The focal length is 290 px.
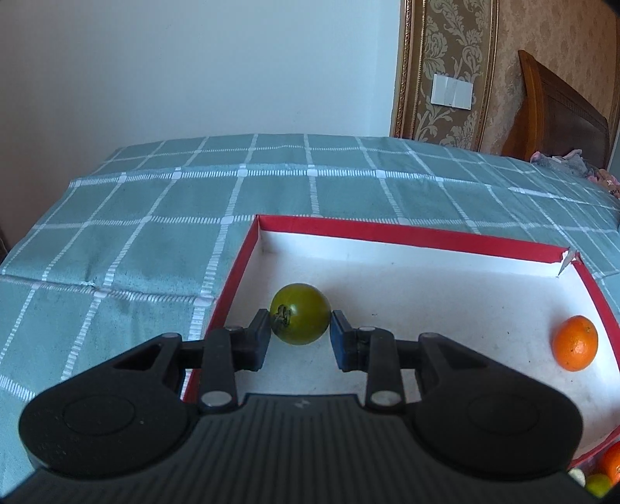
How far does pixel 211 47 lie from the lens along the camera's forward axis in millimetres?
526

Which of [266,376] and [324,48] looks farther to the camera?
[324,48]

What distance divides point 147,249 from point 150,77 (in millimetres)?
531

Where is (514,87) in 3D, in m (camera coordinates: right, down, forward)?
(0.847, -0.627, 0.781)

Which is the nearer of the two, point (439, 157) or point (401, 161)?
point (401, 161)

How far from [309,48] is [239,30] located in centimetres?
17.7

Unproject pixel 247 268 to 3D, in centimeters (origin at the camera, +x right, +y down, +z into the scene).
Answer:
(-3.8, 1.6, 19.6)

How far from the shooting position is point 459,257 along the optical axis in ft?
0.712

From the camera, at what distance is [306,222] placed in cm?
21.9

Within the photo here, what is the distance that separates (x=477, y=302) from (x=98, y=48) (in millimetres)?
823

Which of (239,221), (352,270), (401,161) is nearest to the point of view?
(352,270)

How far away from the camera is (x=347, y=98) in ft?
2.284

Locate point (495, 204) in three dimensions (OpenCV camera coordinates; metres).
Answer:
(0.271, -0.058, 0.335)

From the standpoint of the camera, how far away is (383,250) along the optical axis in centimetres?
22.1

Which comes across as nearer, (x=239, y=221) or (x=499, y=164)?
(x=239, y=221)

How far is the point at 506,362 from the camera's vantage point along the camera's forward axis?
15.2 centimetres

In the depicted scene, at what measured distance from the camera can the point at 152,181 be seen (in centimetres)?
34.7

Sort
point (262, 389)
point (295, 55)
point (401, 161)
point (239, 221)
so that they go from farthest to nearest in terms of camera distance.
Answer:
1. point (295, 55)
2. point (401, 161)
3. point (239, 221)
4. point (262, 389)

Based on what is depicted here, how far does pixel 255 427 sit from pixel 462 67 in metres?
0.945

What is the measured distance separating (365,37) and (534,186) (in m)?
0.545

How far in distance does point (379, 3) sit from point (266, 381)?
2.756 ft

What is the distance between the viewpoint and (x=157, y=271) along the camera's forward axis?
0.709ft

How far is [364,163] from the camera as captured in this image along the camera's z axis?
1.314 ft
